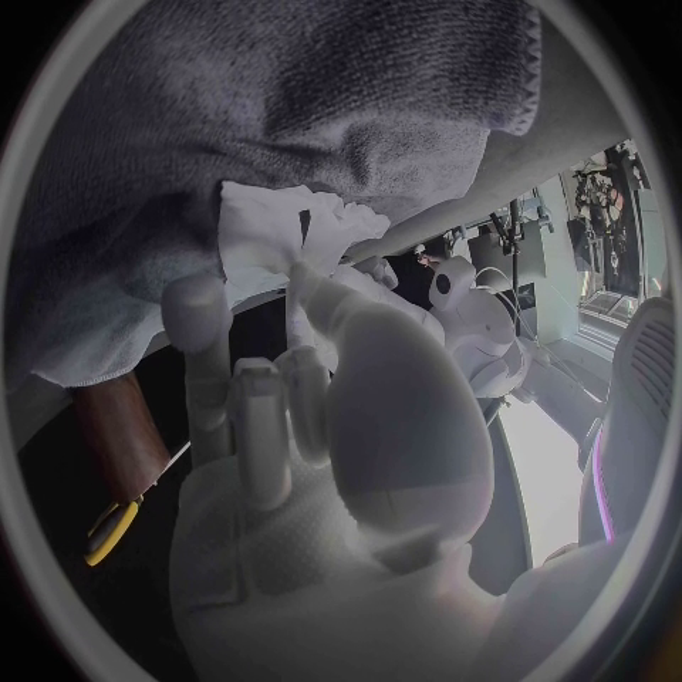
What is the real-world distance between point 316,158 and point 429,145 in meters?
0.06

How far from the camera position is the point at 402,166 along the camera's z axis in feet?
0.27

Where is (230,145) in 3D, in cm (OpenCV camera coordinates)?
(-2.9, -4.3, 3.8)

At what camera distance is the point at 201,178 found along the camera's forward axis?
32 millimetres

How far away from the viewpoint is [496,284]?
92.4 cm

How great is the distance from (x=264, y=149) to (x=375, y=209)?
120mm

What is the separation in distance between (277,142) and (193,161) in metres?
0.03

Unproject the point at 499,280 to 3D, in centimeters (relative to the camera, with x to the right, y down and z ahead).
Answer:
(102.8, -30.1, 91.2)

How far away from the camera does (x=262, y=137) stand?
0.134 feet

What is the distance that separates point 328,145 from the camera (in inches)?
2.23

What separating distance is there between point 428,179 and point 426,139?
54 millimetres

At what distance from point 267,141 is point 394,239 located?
33.8cm

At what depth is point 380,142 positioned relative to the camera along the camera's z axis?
5.9 centimetres

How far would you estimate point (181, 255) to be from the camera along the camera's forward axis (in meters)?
0.07

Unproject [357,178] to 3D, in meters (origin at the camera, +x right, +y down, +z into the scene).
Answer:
(0.010, -0.056, 0.070)

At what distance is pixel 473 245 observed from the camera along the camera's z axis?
95.3 cm

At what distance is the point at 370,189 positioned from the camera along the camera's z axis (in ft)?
0.26
